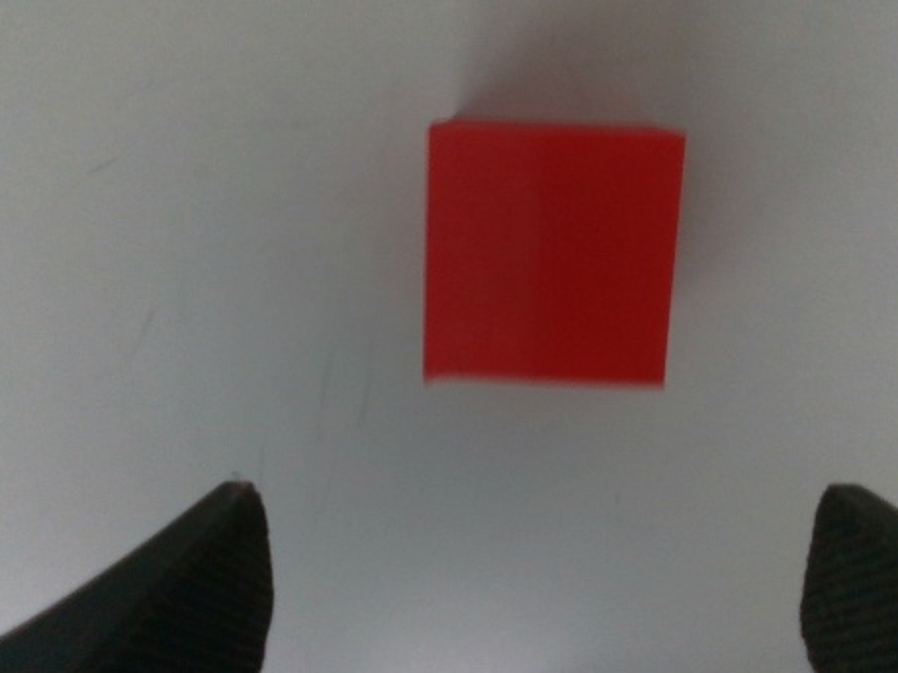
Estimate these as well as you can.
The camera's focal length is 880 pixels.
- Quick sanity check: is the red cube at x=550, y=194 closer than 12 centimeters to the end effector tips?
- Yep
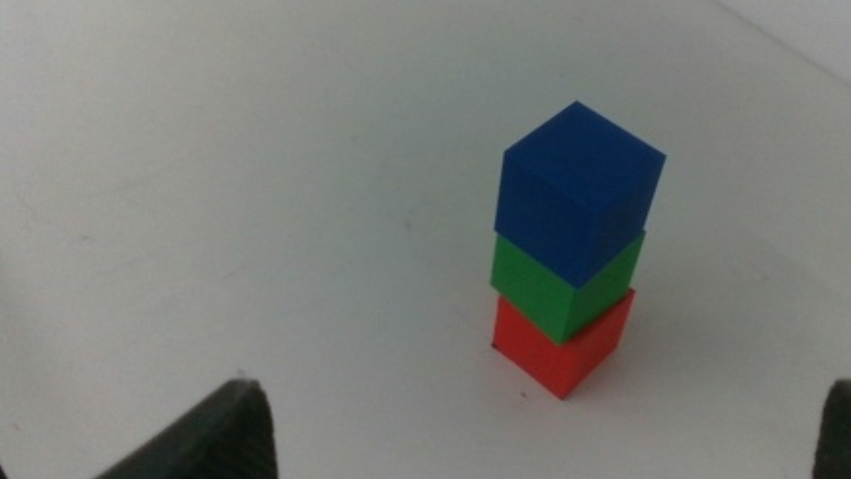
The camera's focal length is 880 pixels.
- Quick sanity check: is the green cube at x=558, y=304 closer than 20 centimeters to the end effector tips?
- Nope
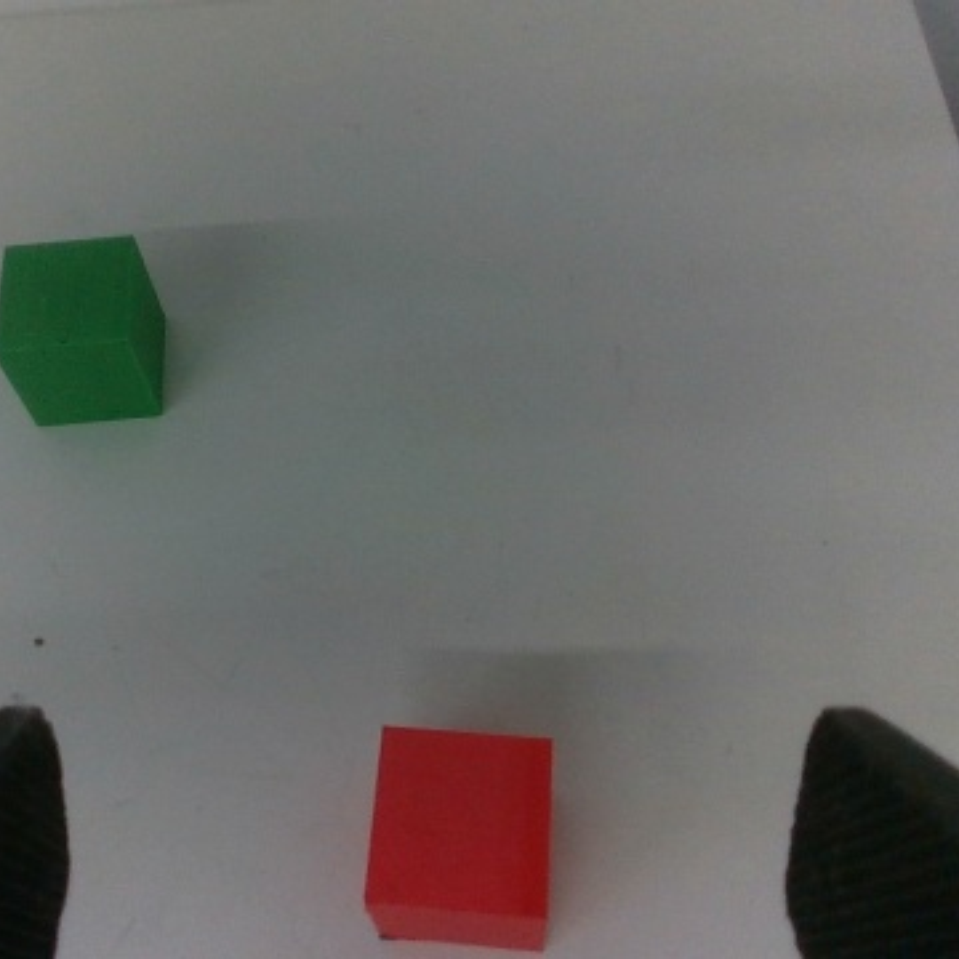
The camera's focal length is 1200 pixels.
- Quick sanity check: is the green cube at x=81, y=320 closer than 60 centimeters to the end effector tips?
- Yep
